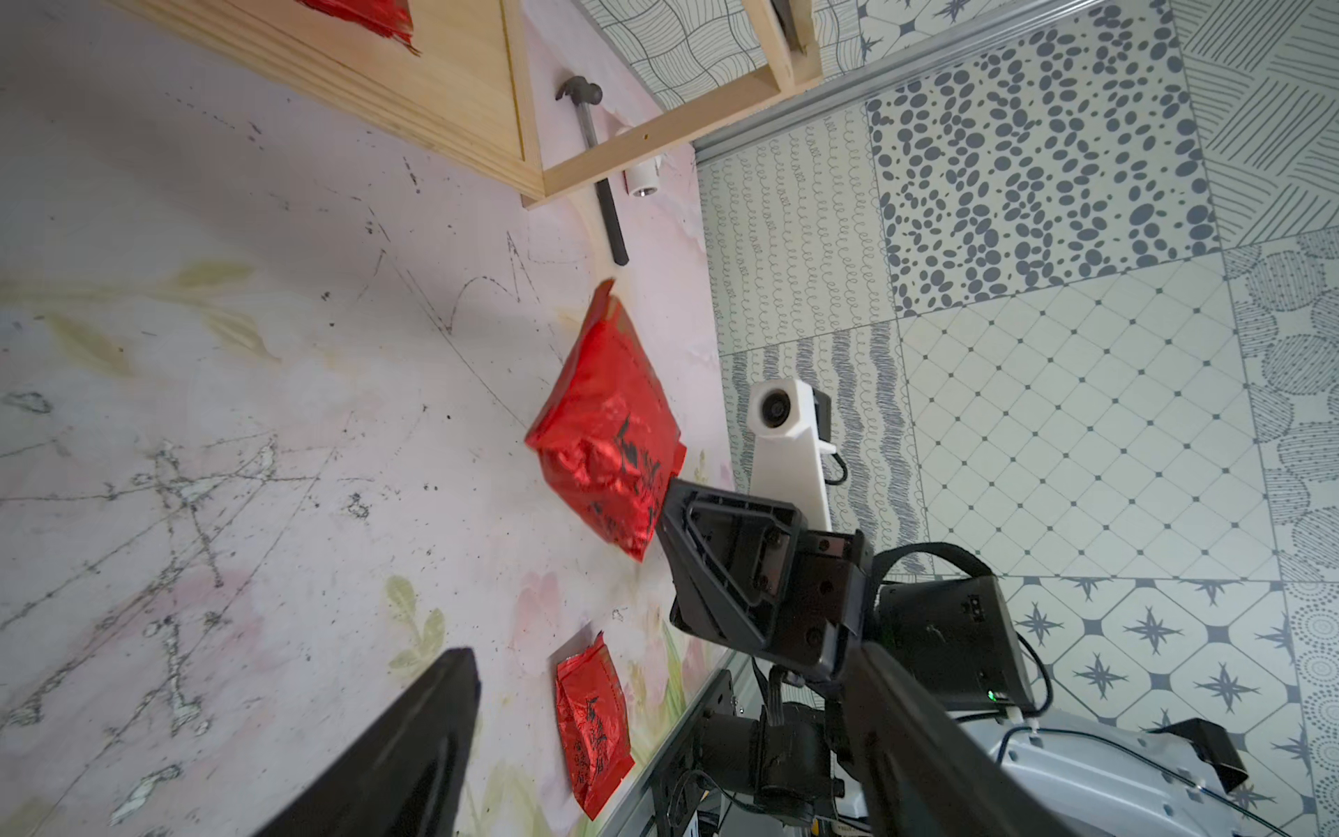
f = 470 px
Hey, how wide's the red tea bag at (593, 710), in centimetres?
Roughly 5.0 cm.
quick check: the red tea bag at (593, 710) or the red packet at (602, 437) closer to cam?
The red packet sits closer.
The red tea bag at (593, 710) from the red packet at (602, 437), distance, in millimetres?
It's about 292 mm.
